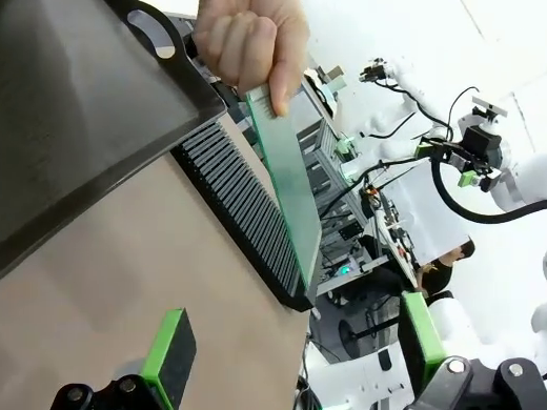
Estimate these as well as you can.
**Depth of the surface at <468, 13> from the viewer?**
3.36 m

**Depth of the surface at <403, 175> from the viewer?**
2.57 m

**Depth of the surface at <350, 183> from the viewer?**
2.35 m

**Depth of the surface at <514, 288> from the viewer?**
3.47 m

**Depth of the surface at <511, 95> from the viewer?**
3.64 m

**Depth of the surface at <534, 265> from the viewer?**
3.39 m

